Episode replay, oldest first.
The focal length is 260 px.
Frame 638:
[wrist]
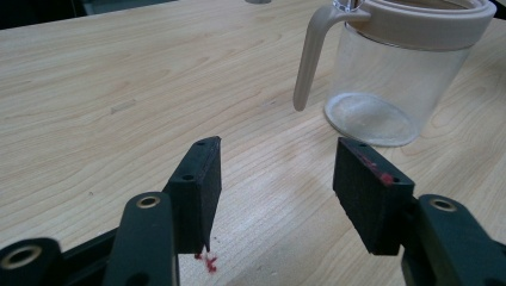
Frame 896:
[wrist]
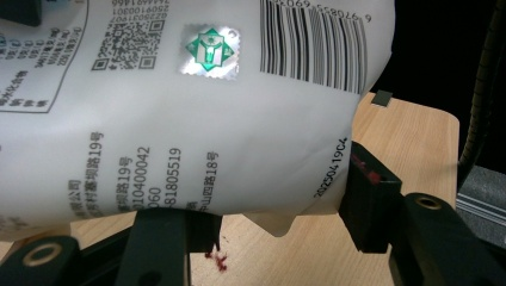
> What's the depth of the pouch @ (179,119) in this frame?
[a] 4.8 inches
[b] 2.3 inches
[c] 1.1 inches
b
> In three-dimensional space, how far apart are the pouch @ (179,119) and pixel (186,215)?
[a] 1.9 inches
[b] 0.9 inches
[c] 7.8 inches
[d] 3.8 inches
b
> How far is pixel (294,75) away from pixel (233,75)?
0.6 inches
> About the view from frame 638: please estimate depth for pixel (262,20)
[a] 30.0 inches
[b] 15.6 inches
b
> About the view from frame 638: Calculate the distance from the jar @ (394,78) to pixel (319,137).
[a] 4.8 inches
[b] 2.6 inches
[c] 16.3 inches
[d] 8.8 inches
b
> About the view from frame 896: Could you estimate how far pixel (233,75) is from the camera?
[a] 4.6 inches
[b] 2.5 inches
b
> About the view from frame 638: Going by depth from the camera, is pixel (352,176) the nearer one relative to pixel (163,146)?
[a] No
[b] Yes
b
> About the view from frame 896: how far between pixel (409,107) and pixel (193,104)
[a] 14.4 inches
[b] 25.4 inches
a
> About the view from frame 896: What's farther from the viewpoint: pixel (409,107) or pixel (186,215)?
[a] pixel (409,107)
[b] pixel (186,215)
a
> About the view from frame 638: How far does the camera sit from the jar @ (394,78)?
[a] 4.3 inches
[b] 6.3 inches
b
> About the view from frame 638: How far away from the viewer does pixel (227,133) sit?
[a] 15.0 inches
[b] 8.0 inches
b
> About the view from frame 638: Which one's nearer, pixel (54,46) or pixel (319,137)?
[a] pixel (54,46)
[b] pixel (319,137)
b
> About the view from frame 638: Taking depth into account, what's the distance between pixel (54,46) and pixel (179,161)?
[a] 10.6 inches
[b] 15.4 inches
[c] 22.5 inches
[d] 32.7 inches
a
